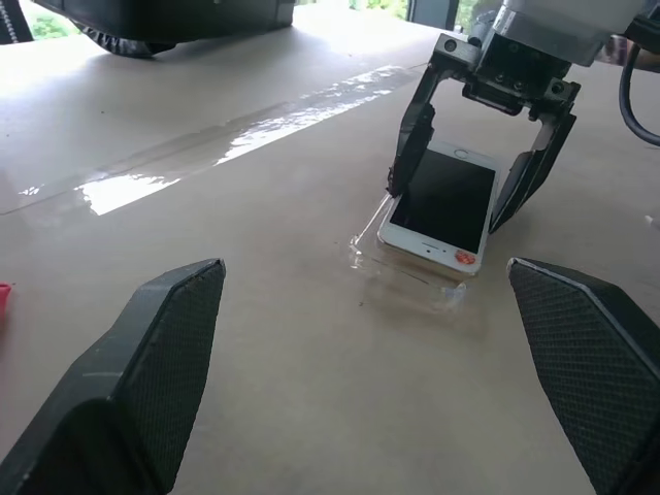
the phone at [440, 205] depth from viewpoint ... 24cm
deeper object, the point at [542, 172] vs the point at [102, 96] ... the point at [102, 96]
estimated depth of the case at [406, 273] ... 21cm
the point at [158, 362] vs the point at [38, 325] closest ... the point at [158, 362]
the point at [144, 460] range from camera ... 6cm
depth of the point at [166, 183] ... 26cm
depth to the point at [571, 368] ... 8cm
